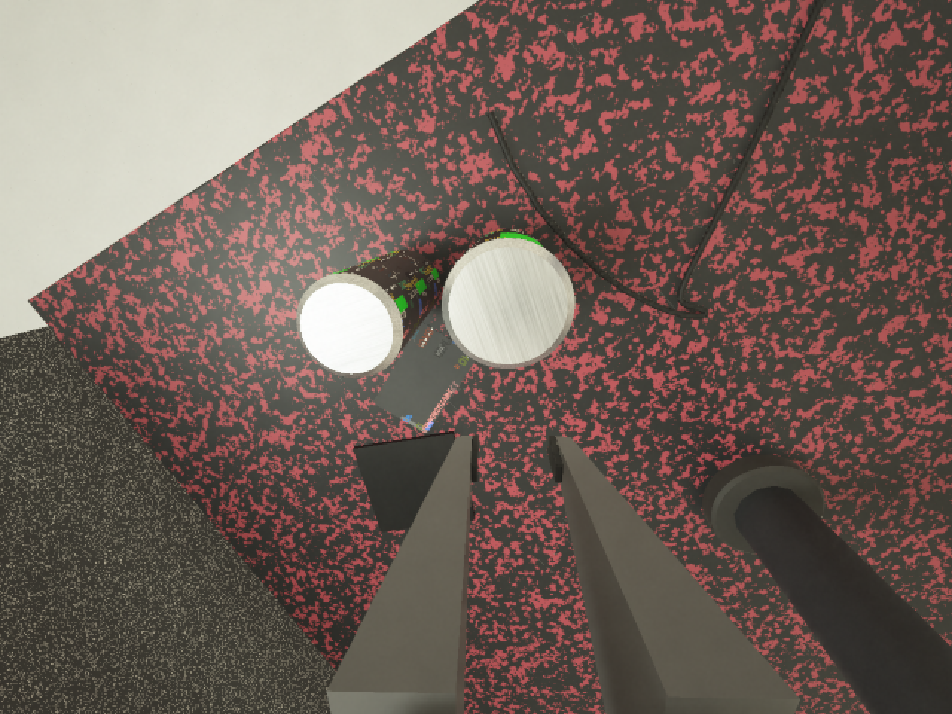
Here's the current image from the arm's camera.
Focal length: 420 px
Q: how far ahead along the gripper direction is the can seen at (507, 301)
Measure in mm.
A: about 85 mm
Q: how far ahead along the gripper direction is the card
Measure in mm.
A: about 205 mm
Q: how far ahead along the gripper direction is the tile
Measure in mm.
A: about 199 mm
